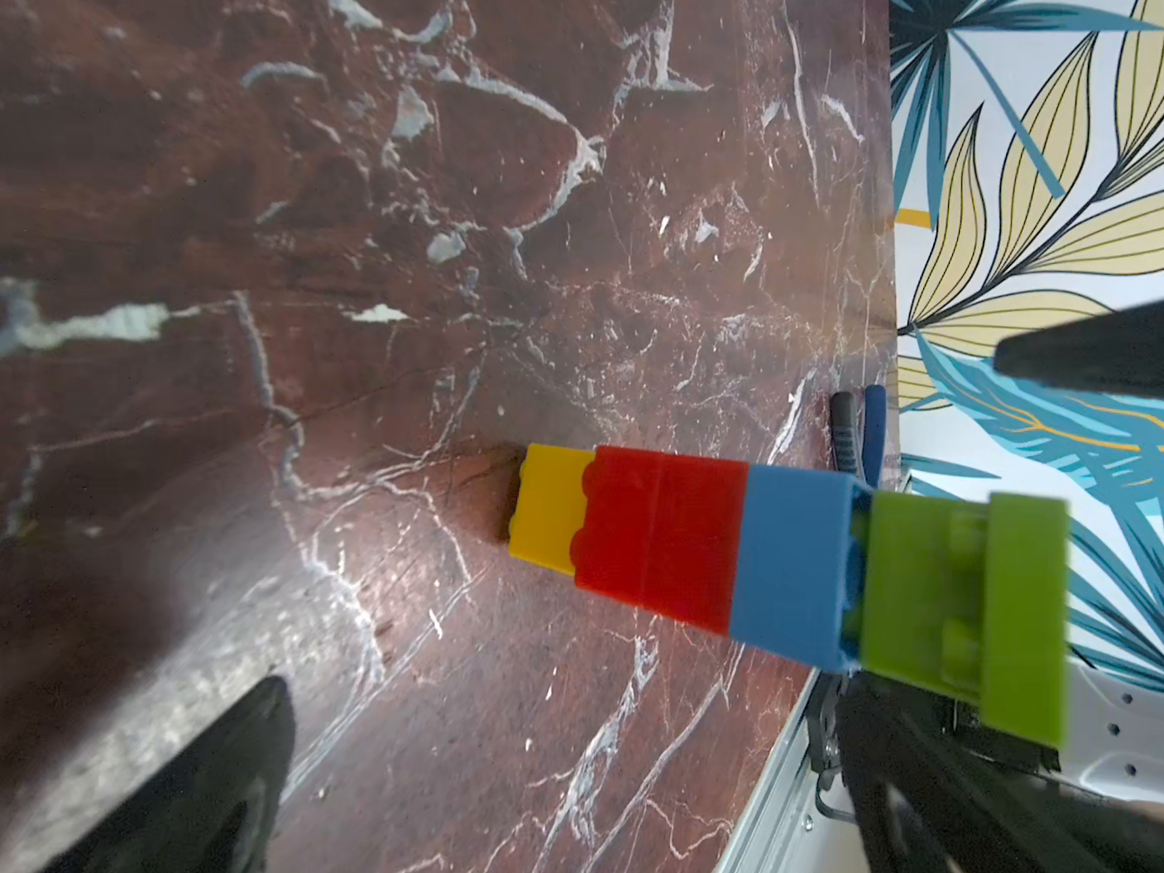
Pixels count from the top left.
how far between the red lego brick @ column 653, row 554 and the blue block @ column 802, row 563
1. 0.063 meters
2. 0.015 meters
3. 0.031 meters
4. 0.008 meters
3. 0.031 meters
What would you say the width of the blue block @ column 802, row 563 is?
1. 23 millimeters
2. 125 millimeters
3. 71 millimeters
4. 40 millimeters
1. 23 millimeters
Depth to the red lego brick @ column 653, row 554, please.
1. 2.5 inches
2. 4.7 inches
2. 4.7 inches
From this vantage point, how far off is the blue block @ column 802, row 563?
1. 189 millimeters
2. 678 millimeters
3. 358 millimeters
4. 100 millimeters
4. 100 millimeters
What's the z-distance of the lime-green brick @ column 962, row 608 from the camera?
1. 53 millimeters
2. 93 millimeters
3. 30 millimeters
2. 93 millimeters
